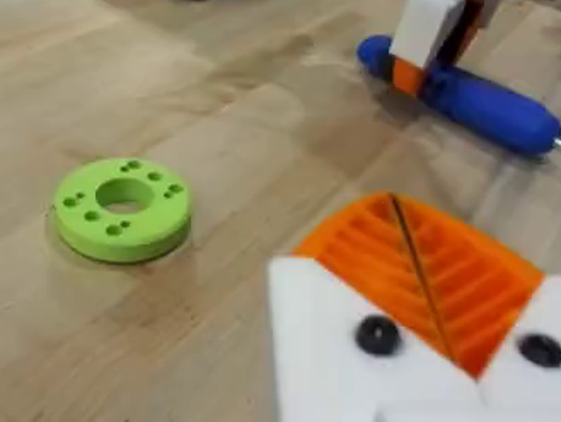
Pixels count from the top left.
Please tell me the depth of the spot at <488, 84> as seen from the camera. Roughly is fine. Tell me briefly.
Answer: The depth is 56 cm.
Calculate the distance from the spot at <242, 368> to the spot at <149, 9>. Roughly is fine. Tell me briefly.
Answer: It comes to 48 cm.
Does the spot at <242, 368> or the spot at <149, 9> sit farther from the camera? Tell me briefly.
Answer: Farther: the spot at <149, 9>
Work out how far the spot at <9, 77> is from the camera's viewpoint. Roughly is fine. Tell me briefly.
Answer: Its depth is about 52 cm.
